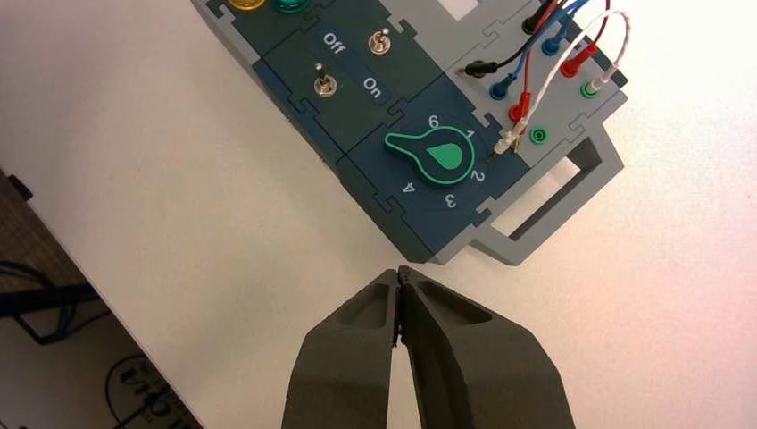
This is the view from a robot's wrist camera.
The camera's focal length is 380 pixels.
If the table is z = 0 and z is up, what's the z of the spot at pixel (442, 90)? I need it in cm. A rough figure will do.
about 9 cm

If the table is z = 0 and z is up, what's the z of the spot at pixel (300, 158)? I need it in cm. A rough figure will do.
about 0 cm

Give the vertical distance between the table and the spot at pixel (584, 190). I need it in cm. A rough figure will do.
about 9 cm

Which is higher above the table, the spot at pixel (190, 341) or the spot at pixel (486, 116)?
the spot at pixel (486, 116)

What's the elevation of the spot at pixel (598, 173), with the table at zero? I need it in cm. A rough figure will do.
about 9 cm

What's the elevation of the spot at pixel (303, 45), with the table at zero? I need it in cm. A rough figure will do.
about 9 cm

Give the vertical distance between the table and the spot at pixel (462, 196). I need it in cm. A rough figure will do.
about 9 cm

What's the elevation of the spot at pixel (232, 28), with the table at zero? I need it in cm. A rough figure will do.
about 9 cm

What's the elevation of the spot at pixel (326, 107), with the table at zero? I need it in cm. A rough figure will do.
about 9 cm

